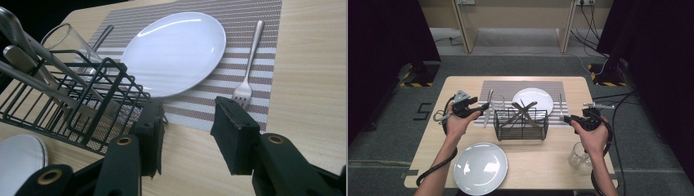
The spot at pixel x=176, y=50 — depth (cm)?
33.0 cm

What is the distance between the camera and the spot at pixel x=107, y=43 (cm)?
43.8 cm

Is the white plate @ x=175, y=50 less than 44 cm from the camera? Return a boolean.
true

How far apart, point to point, are the white plate @ x=175, y=50 and the striped placemat @ x=228, y=24 (cm)?
10.9 cm

The spot at pixel x=322, y=110 is how far from the camera (cm)?
20.3 cm

What's the camera depth reading for the striped placemat @ x=228, y=24 (cm)?
32.6 cm

